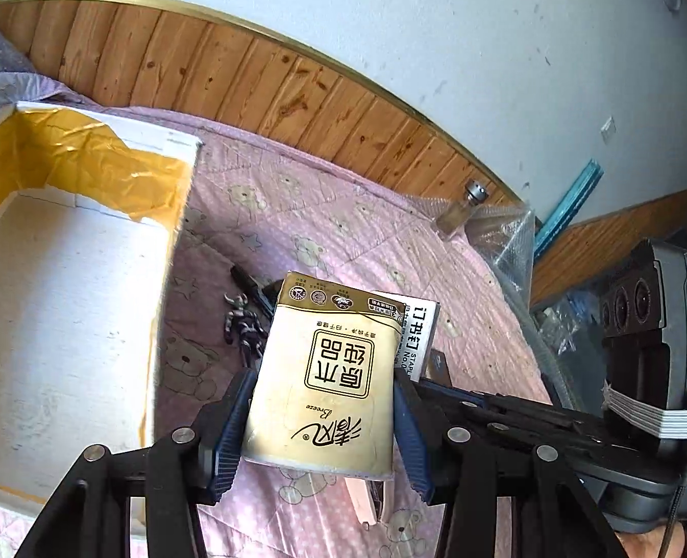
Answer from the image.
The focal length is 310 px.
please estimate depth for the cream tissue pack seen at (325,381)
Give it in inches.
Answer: 3.9 in.
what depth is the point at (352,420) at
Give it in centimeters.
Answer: 9.4 cm.
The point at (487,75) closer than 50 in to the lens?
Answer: Yep.
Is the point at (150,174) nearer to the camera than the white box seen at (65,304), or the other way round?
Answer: The white box seen at (65,304).
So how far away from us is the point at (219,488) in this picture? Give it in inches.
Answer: 2.4 in.
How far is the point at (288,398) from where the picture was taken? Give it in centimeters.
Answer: 9.4 cm.
